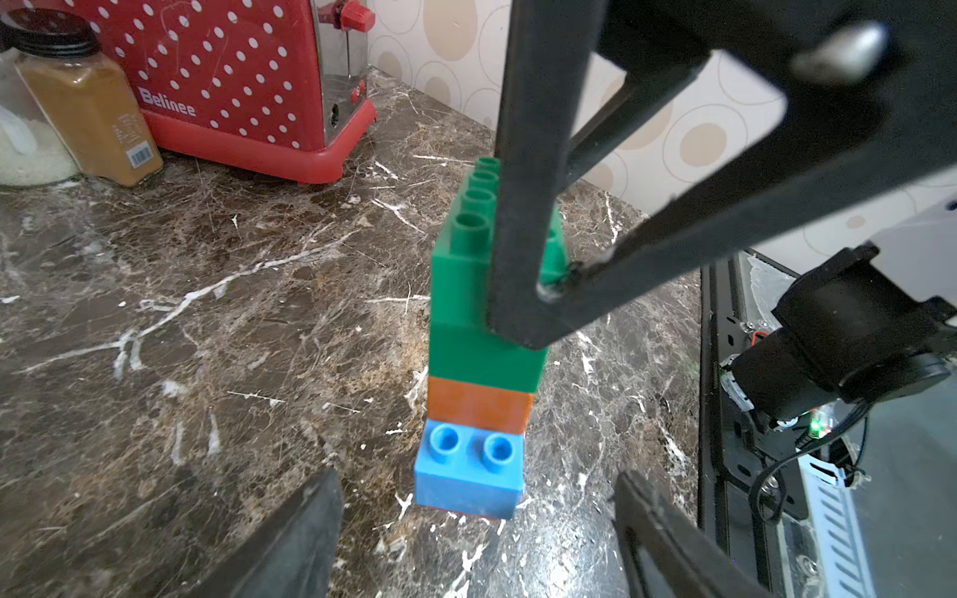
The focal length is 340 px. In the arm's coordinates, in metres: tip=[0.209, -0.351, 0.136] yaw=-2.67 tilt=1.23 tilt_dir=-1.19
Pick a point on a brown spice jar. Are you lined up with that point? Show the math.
Brown spice jar: at (88, 114)
Spot straight below the gripper: (473, 488)
Offset right in the image ≈ -0.280 m
Offset up in the image ≈ 0.235 m
Image right, in the arm's axes = (cos(yaw), sin(yaw)) = (cos(-2.67), sin(-2.67)) = (-0.891, -0.454)
Image up, in the arm's axes = (-sin(yaw), cos(yaw)) = (0.454, -0.891)
Move = offset right × image right + offset up × image up = -0.280 × (-0.891, -0.454) + 0.235 × (0.454, -0.891) = (0.356, -0.082) m
New position = tip + move = (0.209, -0.351) + (0.356, -0.082) = (0.565, -0.433) m
Distance to move = √(0.356² + (-0.082)²) = 0.365 m
Lined up (within 0.02 m)? 0.365 ≥ 0.02, so no
